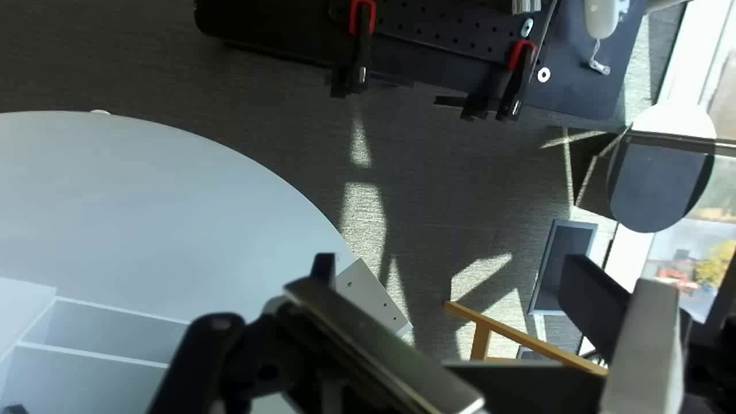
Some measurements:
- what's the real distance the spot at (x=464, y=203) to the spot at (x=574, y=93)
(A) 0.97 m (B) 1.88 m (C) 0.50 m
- (A)
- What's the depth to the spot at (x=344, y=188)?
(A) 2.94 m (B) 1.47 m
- (B)
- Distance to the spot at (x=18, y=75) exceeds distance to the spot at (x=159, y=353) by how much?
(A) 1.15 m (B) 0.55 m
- (B)
